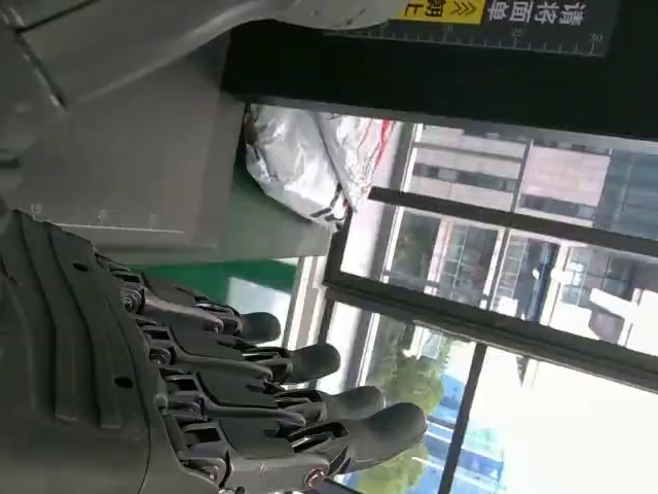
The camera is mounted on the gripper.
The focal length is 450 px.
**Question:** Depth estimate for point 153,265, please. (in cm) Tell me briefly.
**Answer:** Roughly 35.1 cm from the viewpoint.

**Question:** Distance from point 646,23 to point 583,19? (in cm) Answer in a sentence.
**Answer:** I'd say 3.5 cm.

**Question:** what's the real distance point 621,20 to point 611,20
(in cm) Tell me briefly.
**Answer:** roughly 0.6 cm

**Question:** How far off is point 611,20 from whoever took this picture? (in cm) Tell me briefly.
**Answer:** Roughly 28.2 cm from the viewpoint.

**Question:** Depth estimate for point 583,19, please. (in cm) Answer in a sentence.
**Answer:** That's 28.7 cm.

